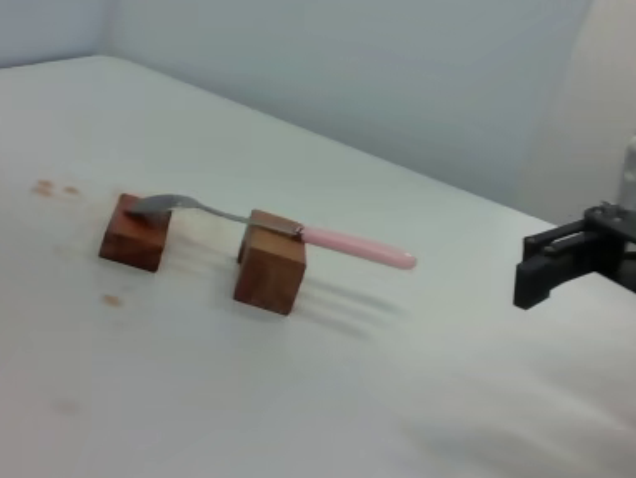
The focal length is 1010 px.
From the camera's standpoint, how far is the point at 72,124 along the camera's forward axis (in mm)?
686

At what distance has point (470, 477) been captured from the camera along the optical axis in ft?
1.38

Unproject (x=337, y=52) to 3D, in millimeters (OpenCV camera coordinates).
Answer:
(17, -163, 883)

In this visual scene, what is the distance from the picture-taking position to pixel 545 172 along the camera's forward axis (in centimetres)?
223.1

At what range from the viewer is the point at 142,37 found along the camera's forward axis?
2.975ft

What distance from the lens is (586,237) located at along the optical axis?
1.348ft

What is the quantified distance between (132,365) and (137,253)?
0.10 metres

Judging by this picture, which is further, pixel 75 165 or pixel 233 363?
pixel 75 165

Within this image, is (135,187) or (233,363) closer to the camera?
(233,363)

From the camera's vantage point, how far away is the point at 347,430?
0.42 metres

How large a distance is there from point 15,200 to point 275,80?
410 millimetres

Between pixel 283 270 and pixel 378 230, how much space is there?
0.20m

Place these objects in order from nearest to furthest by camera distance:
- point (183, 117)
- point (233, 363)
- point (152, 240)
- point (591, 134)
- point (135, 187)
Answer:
point (233, 363)
point (152, 240)
point (135, 187)
point (183, 117)
point (591, 134)

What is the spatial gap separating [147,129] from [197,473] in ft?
1.37

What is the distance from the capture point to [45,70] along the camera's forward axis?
31.28 inches

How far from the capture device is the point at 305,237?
527mm

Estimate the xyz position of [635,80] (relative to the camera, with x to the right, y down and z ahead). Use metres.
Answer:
(0.652, -0.329, 2.155)

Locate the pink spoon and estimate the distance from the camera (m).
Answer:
[275, 227], 0.522 m
